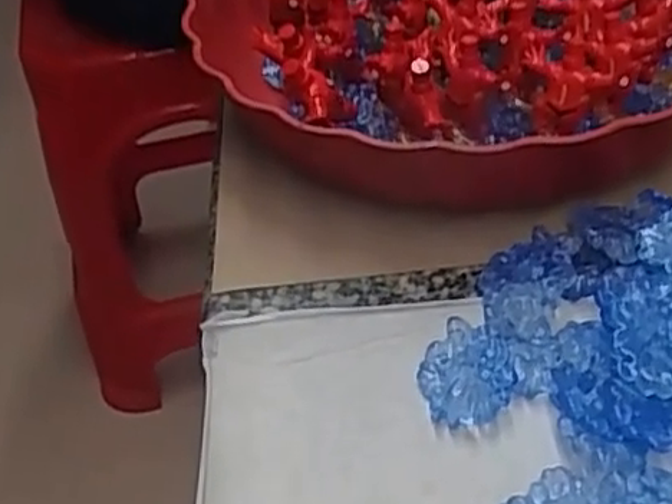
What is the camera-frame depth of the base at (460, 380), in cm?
29.6
